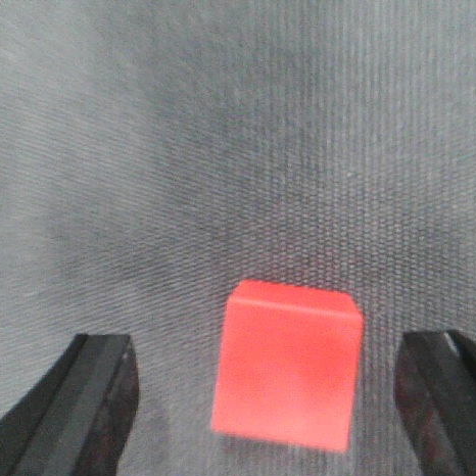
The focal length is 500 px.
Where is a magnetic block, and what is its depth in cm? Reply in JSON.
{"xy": [291, 337], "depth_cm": 12.5}
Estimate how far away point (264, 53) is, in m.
0.157
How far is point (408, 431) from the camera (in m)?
0.102
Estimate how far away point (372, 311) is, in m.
0.157
